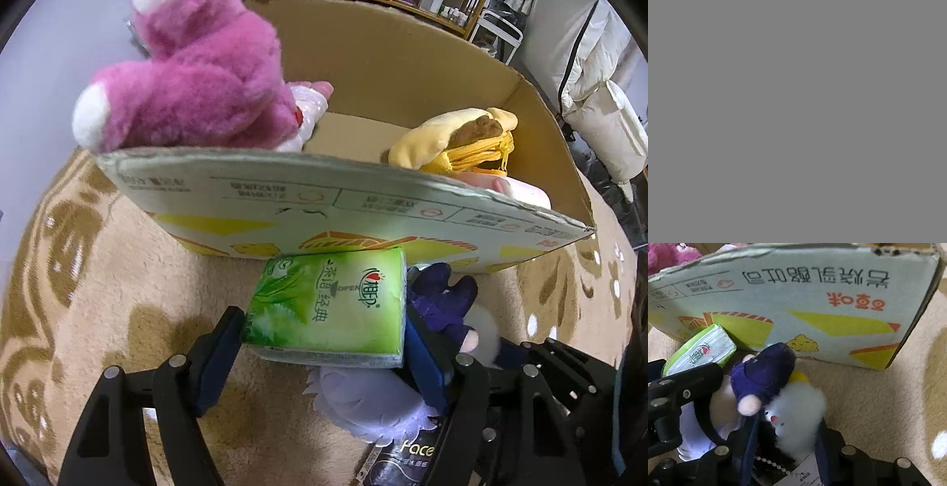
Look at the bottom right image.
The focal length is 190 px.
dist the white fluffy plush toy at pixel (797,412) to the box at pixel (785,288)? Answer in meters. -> Estimated: 0.065 m.
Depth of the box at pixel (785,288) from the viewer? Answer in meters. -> That's 0.074 m.
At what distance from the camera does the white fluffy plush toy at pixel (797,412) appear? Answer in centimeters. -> Close to 10.3 cm.
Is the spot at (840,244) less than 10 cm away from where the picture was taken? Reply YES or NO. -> YES
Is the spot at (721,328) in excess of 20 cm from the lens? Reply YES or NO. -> NO
